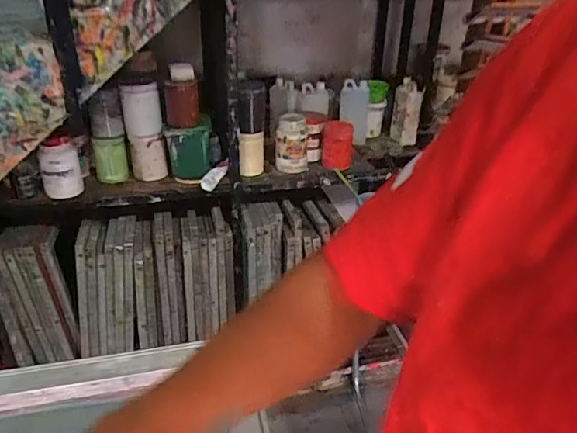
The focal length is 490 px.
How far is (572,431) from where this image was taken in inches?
7.65

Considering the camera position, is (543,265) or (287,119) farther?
(287,119)

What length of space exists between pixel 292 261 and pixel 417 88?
692mm

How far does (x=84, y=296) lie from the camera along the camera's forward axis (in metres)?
1.419

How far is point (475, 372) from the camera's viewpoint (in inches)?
9.62

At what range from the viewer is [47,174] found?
4.239 feet

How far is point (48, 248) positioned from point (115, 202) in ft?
0.730

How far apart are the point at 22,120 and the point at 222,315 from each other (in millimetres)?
883

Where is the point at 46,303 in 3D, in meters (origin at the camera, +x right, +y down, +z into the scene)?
(-0.696, 0.249, 1.417)

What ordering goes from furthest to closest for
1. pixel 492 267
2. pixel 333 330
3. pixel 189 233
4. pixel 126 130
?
pixel 189 233, pixel 126 130, pixel 333 330, pixel 492 267

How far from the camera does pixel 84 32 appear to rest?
93.4cm

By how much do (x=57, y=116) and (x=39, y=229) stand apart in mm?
508

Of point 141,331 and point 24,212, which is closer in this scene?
point 24,212

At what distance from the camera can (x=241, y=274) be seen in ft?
5.308

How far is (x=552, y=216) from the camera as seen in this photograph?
0.225m

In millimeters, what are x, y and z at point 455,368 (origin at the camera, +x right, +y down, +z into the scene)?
(88, 80, 260)

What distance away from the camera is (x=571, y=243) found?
8.43 inches

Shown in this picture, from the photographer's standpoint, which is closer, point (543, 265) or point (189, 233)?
point (543, 265)

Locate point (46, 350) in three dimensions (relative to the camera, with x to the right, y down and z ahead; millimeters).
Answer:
(-739, 408, 1499)

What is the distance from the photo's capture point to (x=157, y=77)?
1296 millimetres

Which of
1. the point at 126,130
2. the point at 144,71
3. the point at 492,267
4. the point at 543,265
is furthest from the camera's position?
the point at 126,130

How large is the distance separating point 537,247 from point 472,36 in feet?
3.936

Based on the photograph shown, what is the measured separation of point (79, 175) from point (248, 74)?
0.600m
